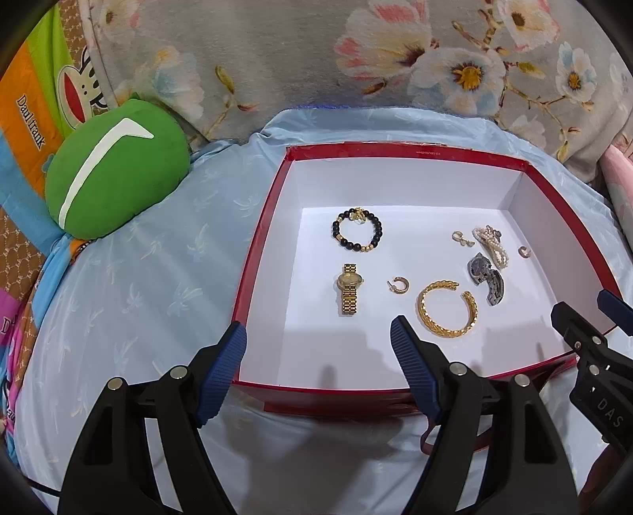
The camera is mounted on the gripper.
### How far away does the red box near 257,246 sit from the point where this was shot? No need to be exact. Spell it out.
Sixteen centimetres

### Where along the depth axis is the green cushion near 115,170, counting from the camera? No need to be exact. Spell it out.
Thirty-two centimetres

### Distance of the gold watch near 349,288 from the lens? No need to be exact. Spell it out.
Twenty-two centimetres

